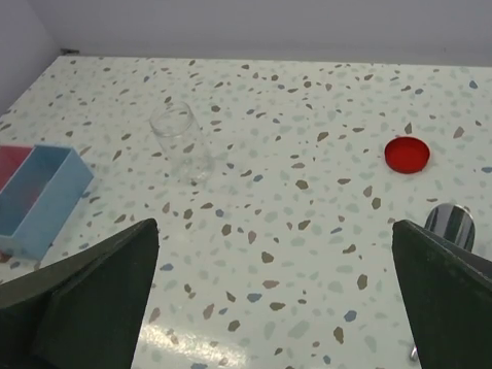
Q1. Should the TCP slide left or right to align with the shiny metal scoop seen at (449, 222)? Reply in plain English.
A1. The answer is right.

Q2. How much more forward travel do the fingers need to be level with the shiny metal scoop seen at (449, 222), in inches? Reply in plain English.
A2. About 6.9 inches along the axis.

